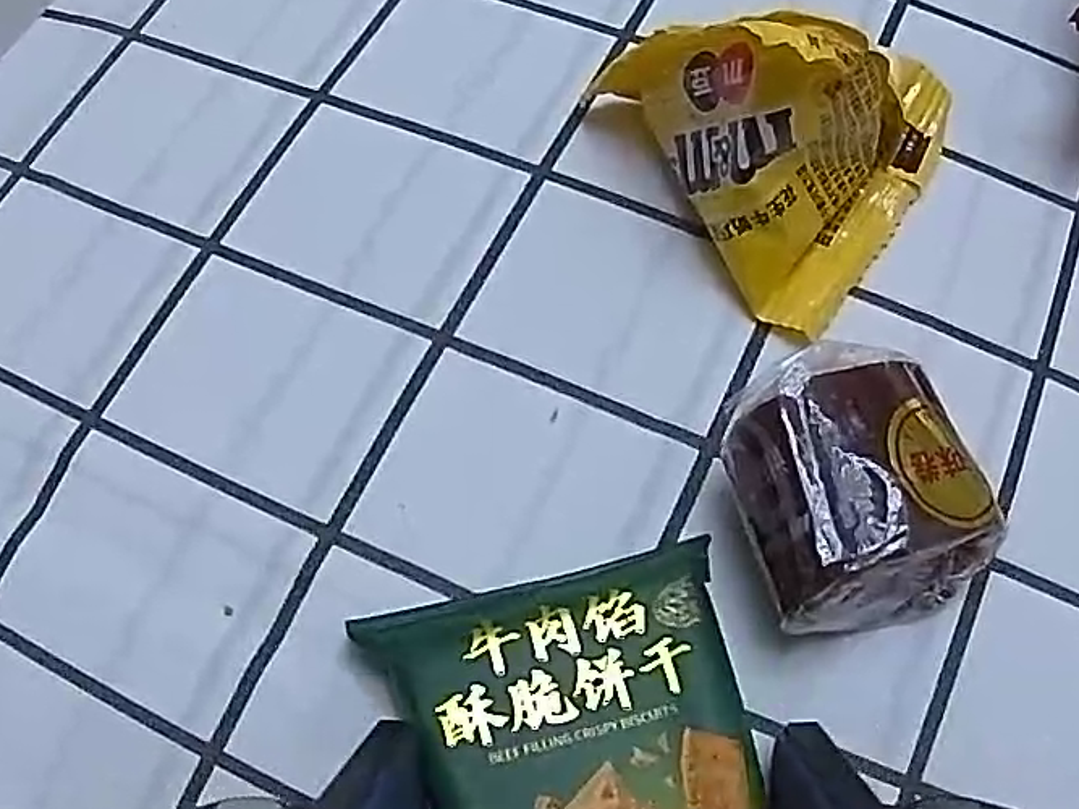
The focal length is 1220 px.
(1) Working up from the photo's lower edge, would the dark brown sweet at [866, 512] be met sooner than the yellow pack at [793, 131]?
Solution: yes
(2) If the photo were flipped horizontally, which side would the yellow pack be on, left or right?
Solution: left
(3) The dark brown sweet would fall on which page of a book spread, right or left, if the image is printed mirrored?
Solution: left
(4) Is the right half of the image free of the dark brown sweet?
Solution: no
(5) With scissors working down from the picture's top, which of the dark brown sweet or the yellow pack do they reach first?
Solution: the yellow pack
